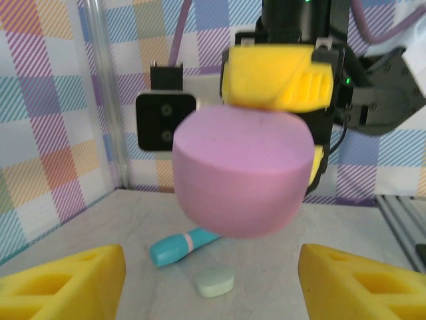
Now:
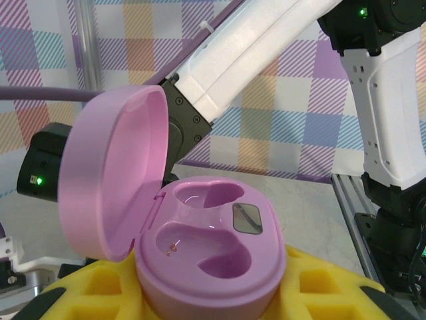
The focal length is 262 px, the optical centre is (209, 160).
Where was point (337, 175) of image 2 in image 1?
[382, 196]
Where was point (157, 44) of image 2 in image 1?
hidden
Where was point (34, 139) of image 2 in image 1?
moved
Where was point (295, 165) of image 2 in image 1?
[332, 188]
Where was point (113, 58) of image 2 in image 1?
[132, 93]
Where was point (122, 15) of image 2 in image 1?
[138, 50]
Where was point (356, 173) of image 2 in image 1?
[404, 192]
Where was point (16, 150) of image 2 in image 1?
[42, 195]
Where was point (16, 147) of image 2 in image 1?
[42, 193]
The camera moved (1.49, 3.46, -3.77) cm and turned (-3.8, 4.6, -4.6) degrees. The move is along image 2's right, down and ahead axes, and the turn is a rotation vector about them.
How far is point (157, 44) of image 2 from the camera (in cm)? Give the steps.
Match in image 1: hidden, so can't triangulate
Estimated depth ≈ 74.0 cm
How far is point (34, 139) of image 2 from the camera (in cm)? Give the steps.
Match in image 1: it moved, so can't triangulate
Estimated depth ≈ 21.6 cm
